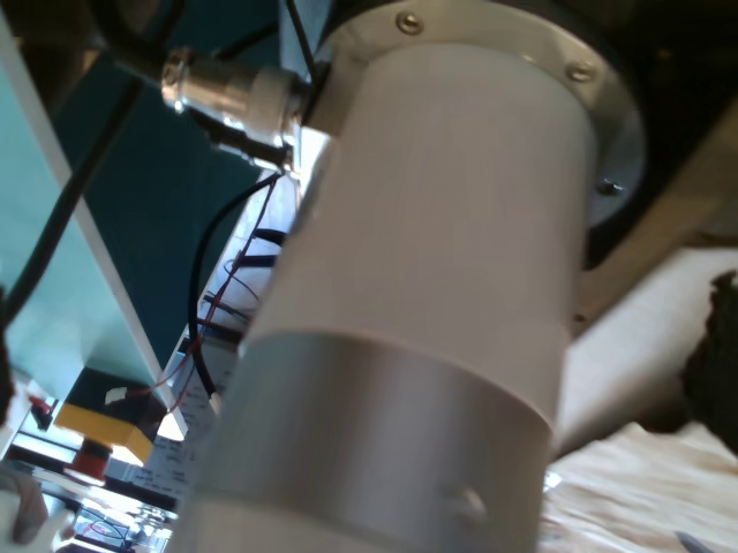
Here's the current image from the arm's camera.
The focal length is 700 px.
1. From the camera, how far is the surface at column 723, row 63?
0.209 metres.
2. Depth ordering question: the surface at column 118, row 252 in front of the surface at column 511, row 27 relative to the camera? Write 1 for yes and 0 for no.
0
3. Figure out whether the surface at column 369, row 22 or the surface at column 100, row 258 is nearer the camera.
The surface at column 369, row 22.
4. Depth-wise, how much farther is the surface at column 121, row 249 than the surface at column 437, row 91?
0.301 metres.
